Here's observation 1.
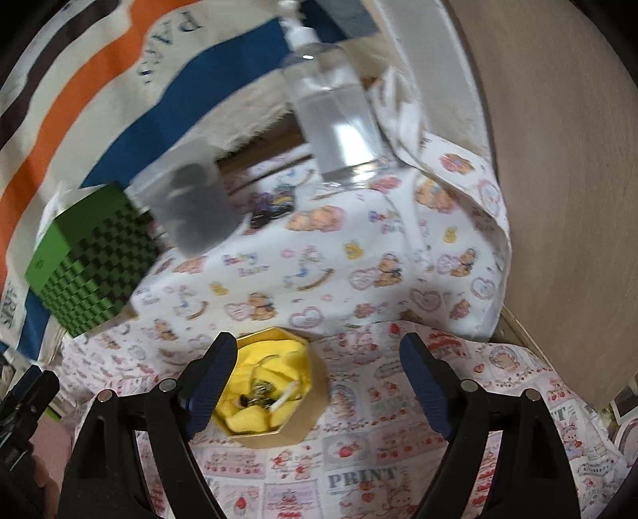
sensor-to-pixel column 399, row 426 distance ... 16.2 centimetres
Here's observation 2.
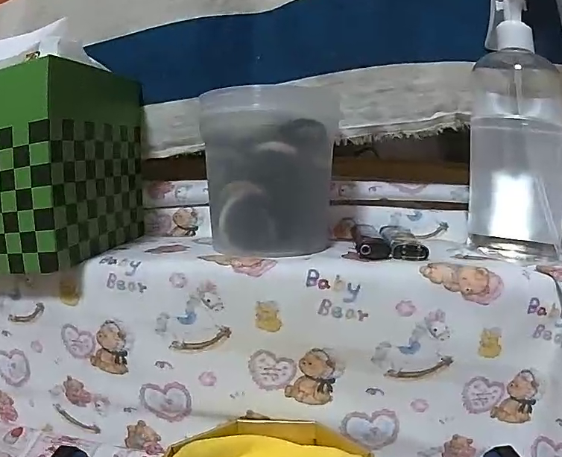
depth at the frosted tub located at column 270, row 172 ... 27.4 centimetres
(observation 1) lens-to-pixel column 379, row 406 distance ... 18.5 centimetres
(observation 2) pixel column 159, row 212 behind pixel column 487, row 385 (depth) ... 13.5 centimetres
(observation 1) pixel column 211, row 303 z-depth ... 23.3 centimetres
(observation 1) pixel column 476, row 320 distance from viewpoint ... 26.8 centimetres
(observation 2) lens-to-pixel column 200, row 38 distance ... 34.3 centimetres
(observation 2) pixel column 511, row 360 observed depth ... 24.2 centimetres
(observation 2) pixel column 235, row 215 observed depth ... 28.4 centimetres
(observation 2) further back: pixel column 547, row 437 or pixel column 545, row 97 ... pixel column 545, row 97
